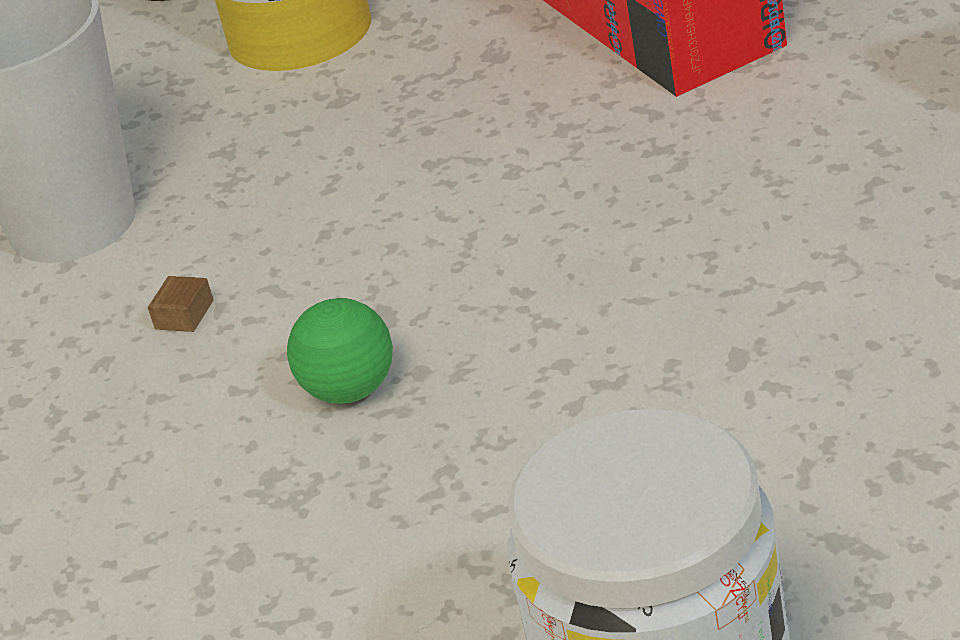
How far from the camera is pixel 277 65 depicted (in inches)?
44.74

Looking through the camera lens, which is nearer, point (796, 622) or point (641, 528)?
point (641, 528)

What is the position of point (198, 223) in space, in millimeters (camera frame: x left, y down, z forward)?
(131, -45, 1041)

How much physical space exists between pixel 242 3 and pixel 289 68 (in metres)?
0.041

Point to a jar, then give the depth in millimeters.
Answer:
[645,534], 666 millimeters

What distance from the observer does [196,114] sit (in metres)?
1.119

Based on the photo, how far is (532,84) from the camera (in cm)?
108.6

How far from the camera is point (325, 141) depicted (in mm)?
1078

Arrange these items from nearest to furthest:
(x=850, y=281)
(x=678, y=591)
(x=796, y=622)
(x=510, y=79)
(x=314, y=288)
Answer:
(x=678, y=591) < (x=796, y=622) < (x=850, y=281) < (x=314, y=288) < (x=510, y=79)

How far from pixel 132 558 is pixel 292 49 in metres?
0.352

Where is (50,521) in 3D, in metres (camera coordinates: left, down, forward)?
(0.170, 0.080, 0.890)

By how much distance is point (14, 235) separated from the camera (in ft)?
3.388

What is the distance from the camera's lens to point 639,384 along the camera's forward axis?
0.893 metres

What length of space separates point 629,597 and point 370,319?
0.878ft

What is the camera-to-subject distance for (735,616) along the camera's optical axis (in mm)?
671

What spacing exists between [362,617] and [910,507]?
0.203 meters

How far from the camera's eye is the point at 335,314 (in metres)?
0.894

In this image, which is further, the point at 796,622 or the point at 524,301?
the point at 524,301
